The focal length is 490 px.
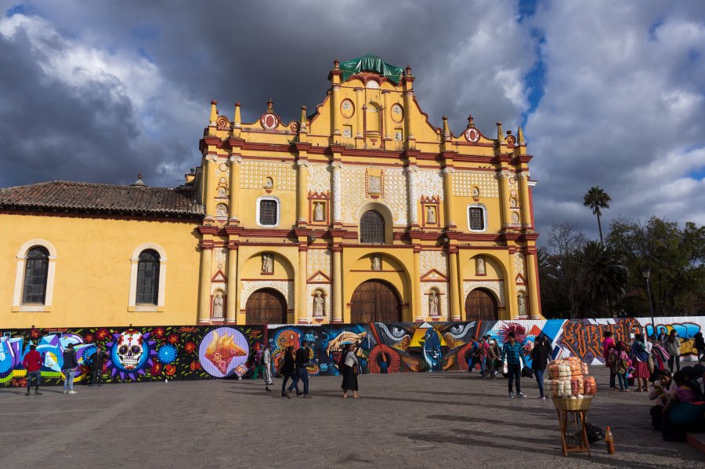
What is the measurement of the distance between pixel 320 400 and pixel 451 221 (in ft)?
56.7

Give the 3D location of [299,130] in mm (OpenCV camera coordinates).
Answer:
(-3125, -6135, 28719)

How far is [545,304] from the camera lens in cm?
4869

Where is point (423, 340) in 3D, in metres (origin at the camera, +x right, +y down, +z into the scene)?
(3.29, 4.93, 22.56)

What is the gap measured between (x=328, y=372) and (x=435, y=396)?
822 cm

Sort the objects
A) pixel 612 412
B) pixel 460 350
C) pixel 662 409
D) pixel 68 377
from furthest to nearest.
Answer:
pixel 460 350
pixel 68 377
pixel 612 412
pixel 662 409

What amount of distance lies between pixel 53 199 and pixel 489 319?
24982mm

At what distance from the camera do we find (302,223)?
27.3 meters

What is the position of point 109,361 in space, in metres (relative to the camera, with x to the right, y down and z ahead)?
(-9.88, 5.14, 19.73)

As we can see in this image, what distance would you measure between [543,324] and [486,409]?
13.7 metres

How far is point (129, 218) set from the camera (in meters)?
25.5

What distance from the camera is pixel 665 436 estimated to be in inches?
332

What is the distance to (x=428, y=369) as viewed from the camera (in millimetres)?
22344

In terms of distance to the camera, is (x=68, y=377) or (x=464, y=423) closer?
(x=464, y=423)

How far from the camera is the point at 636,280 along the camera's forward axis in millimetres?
40094

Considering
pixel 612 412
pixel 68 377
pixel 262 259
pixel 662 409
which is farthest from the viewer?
pixel 262 259

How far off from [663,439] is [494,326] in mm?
15497

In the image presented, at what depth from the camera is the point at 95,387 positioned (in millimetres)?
18812

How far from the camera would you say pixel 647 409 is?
38.4 ft

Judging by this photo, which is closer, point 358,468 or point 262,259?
point 358,468

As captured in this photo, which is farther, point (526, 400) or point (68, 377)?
point (68, 377)

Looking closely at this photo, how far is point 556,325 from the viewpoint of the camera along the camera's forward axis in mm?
23953

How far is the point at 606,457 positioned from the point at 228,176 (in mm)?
23921
